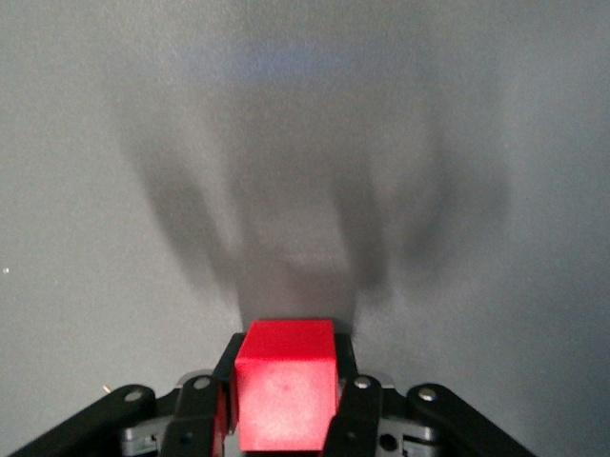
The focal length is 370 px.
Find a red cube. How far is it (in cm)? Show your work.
Location: (287, 380)
Opposite edges: (236, 385), (336, 385)
Apparent span = 336 - 236 = 100 px
Real span ≈ 3.3 cm
Distance = focal length · real span / apparent span = 370 · 3.3 / 100 = 12.2 cm
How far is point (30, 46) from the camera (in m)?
0.126
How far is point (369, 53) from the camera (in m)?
0.125
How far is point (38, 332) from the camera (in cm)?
16.3
